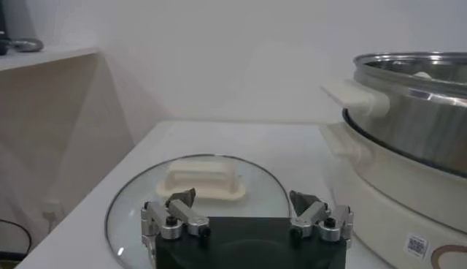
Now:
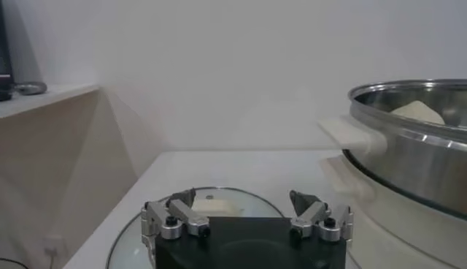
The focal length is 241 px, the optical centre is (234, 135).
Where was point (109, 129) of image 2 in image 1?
[107, 95]
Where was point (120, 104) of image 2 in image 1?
[119, 70]
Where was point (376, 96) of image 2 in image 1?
[381, 66]
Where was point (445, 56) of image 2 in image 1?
[454, 35]
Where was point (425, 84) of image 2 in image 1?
[431, 57]
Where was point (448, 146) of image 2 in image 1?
[454, 104]
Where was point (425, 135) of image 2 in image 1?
[431, 93]
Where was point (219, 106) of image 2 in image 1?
[220, 76]
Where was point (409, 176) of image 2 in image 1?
[410, 136]
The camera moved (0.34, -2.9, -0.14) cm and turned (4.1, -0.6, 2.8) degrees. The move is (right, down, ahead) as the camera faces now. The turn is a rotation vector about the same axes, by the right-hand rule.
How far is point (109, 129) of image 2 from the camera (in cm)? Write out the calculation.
In image 1: (107, 95)
Lens distortion: small
Corrected for the turn = (107, 95) rotated by (-4.1, 0.6, -2.8) degrees = (110, 119)
Shift in y = 119 - 129 = -10 px
Pixels from centre = 119 - 135 = -16 px
Depth = (focal length * move down - pixels from centre * move ahead) / shift = (241 * (-2.9) - (-16) * (-0.14)) / (-10) = (-698.9 - 2.24) / (-10) = -701.14 / (-10) = 70.1 cm
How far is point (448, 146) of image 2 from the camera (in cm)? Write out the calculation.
In image 1: (454, 104)
Lens distortion: small
Corrected for the turn = (454, 104) rotated by (-4.1, 0.6, -2.8) degrees = (455, 110)
Shift in y = 110 - 146 = -36 px
Pixels from centre = 110 - 135 = -25 px
Depth = (focal length * move down - pixels from centre * move ahead) / shift = (241 * (-2.9) - (-25) * (-0.14)) / (-36) = (-698.9 - 3.5) / (-36) = -702.4 / (-36) = 19.5 cm
